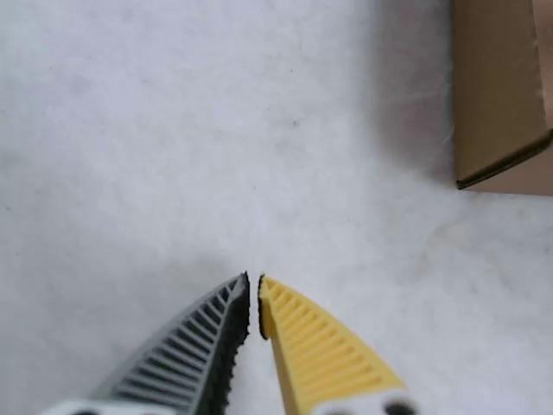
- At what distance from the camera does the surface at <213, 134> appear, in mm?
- 138 mm from the camera.
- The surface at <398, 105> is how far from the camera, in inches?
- It's about 5.5 in away.
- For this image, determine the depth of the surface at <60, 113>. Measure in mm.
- 141 mm.
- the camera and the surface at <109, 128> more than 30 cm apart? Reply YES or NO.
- NO
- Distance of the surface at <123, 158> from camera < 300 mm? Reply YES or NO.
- YES
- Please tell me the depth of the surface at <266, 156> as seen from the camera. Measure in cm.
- Its depth is about 13.7 cm.
